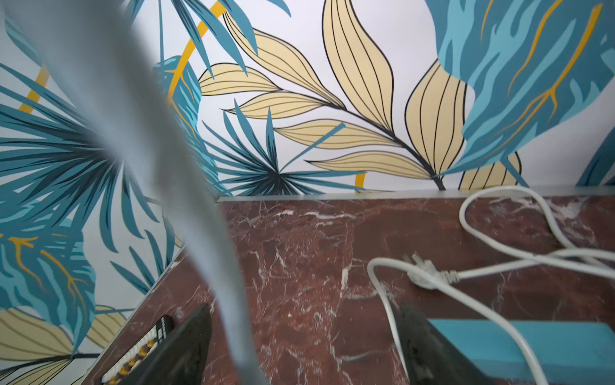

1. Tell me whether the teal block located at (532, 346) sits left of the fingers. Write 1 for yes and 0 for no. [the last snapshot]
0
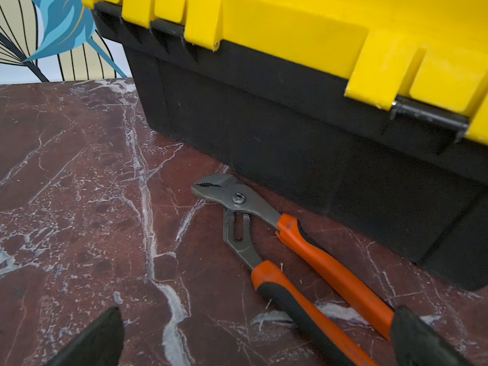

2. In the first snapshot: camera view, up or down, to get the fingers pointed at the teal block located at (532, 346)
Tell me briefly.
Go down.
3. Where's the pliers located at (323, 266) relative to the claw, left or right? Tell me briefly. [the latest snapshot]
Right, that's it.
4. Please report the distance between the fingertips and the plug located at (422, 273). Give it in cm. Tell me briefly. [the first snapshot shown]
About 24.8 cm.
